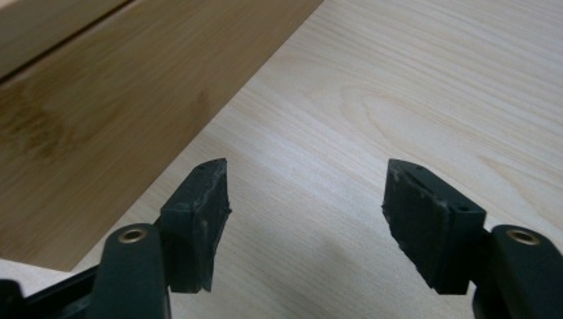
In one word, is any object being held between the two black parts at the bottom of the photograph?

No

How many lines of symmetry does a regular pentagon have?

A regular pentagon has five lines of symmetry.

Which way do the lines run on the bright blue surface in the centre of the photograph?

The surface is pale beige, not blue.

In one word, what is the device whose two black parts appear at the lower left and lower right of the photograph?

Gripper

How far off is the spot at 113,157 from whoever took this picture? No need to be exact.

around 10 cm

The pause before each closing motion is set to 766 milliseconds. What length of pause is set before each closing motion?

766 milliseconds

